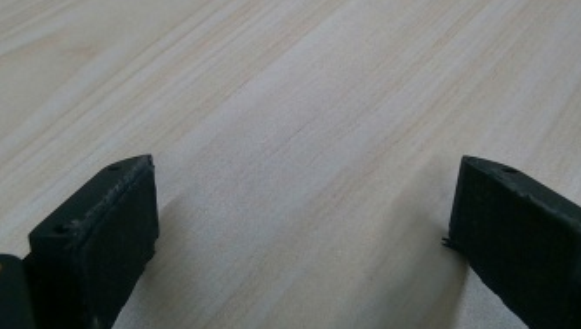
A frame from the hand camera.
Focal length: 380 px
please estimate depth for the surface at (x=560, y=80)
Give it in centimetres. Answer: 14.0 cm, roughly.
Straight-line distance, the surface at (x=110, y=58) to the surface at (x=355, y=192)? Give it in centimetres. Answer: The distance is about 10.2 cm.
Give the depth of the surface at (x=110, y=58) relative to the camera. Give it in centimetres. Answer: Maybe 13.7 cm.
What is the distance between the surface at (x=512, y=183) and the surface at (x=82, y=11), measured point to point? Give it in centimetres. Answer: I'd say 16.0 cm.
If I'm looking through this camera, how far away is the surface at (x=82, y=11)? Give it in centimetres. Answer: I'd say 14.6 cm.
How much distance separates the camera from the surface at (x=355, y=192)? Give it in centimetres. Answer: Its depth is about 11.9 cm.
Estimate how far the surface at (x=538, y=112) lies from the surface at (x=296, y=324) in the physical scene. Give it in centimetres. Answer: roughly 10.9 cm
